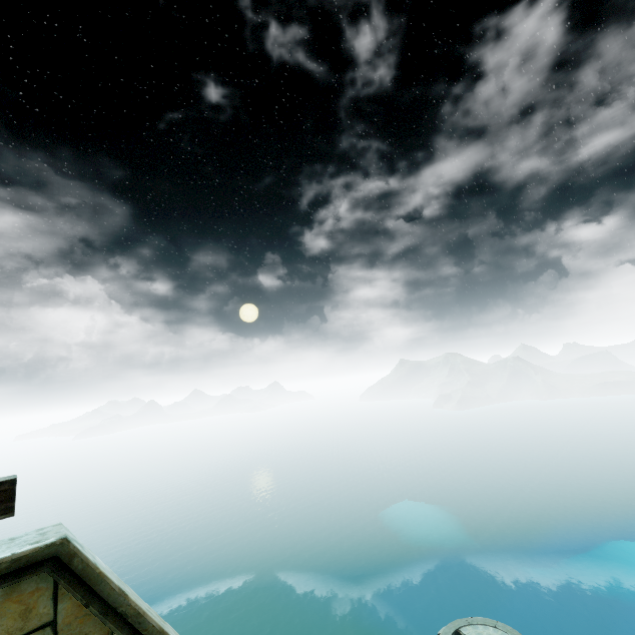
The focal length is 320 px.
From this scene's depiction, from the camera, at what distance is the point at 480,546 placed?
72.4m

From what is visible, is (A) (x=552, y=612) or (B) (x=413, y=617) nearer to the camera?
(A) (x=552, y=612)

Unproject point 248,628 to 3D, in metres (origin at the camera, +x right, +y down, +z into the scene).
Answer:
(-13.37, 61.18, 62.33)

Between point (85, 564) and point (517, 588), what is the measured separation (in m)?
83.4

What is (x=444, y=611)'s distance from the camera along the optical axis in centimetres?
6081

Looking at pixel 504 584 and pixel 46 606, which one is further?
pixel 504 584

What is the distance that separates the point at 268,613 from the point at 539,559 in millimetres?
57312

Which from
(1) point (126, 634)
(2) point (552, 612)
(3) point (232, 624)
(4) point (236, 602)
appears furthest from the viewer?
(4) point (236, 602)

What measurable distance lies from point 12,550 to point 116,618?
5.24ft

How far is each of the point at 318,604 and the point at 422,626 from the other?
21654mm

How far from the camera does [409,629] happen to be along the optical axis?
5669 centimetres

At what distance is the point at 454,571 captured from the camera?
68489mm

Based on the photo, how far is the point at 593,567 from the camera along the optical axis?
58.5 meters

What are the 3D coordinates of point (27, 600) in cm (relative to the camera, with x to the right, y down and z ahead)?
(-340, 334, 375)

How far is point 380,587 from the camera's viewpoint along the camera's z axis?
6952 cm

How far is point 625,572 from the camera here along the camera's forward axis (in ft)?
182

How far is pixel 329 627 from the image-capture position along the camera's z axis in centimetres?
6063

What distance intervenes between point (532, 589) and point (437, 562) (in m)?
18.9

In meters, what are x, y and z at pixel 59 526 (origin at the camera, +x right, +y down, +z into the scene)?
(-3.57, 2.92, 4.44)

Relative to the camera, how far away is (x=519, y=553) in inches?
2810

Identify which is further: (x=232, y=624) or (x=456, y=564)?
(x=456, y=564)

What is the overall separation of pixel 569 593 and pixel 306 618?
157 ft

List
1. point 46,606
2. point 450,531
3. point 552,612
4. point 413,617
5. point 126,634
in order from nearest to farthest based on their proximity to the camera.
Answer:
1. point 46,606
2. point 126,634
3. point 552,612
4. point 413,617
5. point 450,531
